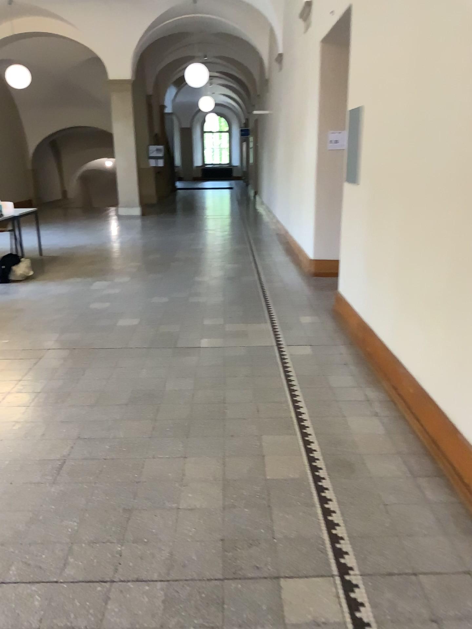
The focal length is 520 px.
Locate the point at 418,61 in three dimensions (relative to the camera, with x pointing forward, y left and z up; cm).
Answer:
(282, -98, 132)

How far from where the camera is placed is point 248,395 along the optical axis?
335 cm

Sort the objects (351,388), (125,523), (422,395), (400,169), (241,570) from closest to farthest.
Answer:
1. (241,570)
2. (125,523)
3. (422,395)
4. (400,169)
5. (351,388)

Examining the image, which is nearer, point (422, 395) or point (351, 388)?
point (422, 395)

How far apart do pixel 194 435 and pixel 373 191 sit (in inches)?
83.5

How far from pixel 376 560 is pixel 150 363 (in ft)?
7.50

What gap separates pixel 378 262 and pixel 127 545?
7.97 feet

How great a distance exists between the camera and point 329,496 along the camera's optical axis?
92.1 inches

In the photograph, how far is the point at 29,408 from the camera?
3203 millimetres

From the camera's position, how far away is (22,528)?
216cm

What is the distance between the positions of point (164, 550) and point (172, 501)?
30 cm

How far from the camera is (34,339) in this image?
442cm

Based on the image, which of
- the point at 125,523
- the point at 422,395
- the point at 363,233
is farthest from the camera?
the point at 363,233

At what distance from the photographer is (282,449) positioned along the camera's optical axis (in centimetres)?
273

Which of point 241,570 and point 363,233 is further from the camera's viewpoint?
point 363,233

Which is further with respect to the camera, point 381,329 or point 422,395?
point 381,329

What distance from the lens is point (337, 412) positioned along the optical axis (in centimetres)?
312

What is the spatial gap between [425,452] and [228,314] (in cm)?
262

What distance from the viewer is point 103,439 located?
283 centimetres

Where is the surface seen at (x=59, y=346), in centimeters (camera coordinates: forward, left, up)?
(424, 142, -31)

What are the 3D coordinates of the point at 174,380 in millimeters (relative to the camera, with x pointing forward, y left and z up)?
(3574, 412, -500)

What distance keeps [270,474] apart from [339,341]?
2.00 metres

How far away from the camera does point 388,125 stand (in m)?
3.33
